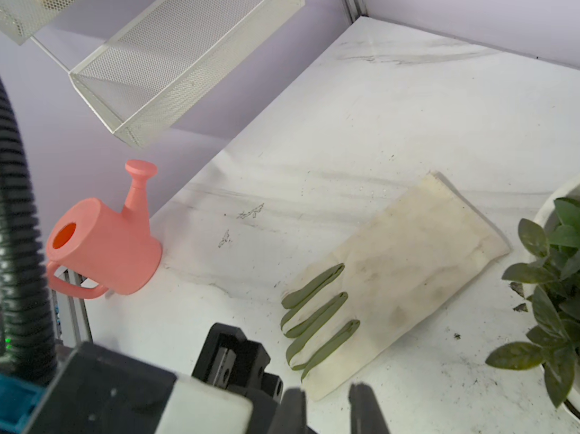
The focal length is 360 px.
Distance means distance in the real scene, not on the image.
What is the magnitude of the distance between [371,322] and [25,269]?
31.8 centimetres

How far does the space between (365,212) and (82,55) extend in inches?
17.70

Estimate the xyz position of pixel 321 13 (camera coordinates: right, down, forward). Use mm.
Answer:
(65, -380, 690)

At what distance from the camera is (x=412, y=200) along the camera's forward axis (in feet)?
1.376

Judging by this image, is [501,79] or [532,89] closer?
[532,89]

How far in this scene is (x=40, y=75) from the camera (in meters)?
0.521

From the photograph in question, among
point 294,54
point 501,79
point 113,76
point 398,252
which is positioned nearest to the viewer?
point 398,252

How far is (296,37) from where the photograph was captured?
2.259ft

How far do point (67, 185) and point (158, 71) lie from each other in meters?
0.231

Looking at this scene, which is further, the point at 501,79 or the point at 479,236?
the point at 501,79

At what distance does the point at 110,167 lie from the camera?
628 millimetres

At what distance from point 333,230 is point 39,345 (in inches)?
15.00

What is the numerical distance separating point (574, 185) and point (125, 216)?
54.4 cm

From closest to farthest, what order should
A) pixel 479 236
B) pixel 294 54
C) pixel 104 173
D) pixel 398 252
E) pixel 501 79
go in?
pixel 479 236 → pixel 398 252 → pixel 501 79 → pixel 104 173 → pixel 294 54

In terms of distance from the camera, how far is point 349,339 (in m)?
0.366

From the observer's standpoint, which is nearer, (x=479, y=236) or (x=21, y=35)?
(x=479, y=236)

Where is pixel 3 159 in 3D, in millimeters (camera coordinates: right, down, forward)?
(-69, -14, 94)

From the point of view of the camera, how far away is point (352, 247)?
427 mm

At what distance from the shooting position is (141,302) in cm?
56.3

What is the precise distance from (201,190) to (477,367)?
48.9cm

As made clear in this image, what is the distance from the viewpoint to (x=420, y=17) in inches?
23.47

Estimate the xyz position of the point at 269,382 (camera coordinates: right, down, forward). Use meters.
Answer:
(-0.010, 0.085, 0.203)

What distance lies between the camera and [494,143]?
0.412 meters
